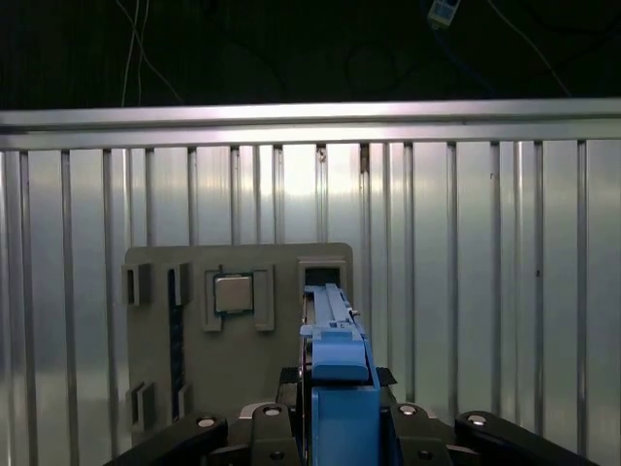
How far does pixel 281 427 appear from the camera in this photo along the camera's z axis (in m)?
0.101

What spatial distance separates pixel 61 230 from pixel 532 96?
1.294 metres

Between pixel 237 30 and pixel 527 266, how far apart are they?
3.650 feet

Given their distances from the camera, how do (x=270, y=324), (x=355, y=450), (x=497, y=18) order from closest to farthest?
(x=355, y=450)
(x=270, y=324)
(x=497, y=18)

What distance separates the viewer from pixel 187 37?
1.160 metres

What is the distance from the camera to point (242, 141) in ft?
1.167

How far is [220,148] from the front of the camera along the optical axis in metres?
0.356

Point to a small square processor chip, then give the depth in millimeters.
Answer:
[233,292], 340 millimeters

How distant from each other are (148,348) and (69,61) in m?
1.201

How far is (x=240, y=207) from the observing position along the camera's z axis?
0.358 m

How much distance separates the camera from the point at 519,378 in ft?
1.172

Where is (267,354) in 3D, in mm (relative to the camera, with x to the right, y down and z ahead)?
(-37, 107, 349)

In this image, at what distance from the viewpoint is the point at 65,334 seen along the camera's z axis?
1.185 ft

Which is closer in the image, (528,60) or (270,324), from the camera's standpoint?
(270,324)

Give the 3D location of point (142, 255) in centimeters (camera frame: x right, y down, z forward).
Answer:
(-15.1, 1.7, 35.0)

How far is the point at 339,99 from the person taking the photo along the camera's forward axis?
115.7 cm

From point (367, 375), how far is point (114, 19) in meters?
1.404
